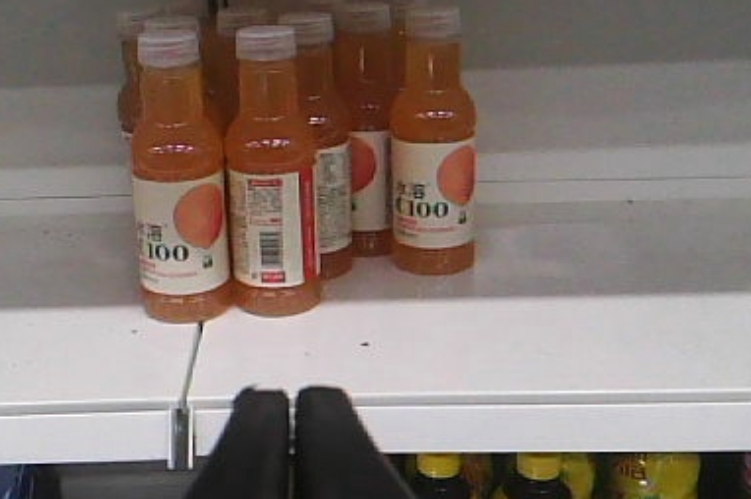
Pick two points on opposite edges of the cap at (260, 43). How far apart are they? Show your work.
Physical size ~ 3.7 cm
Endpoints: (236, 43), (293, 43)
Apparent size = 293 - 236 = 57 px
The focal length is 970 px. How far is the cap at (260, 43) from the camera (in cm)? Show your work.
Distance from the camera = focal length * physical size / apparent size = 970 * 3.7 / 57 = 63.0 cm
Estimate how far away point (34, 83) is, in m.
0.86
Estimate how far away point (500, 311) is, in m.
0.68
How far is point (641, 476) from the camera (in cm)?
74.4
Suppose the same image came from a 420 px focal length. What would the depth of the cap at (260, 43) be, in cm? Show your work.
Distance from the camera = focal length * physical size / apparent size = 420 * 3.7 / 57 = 27.3 cm
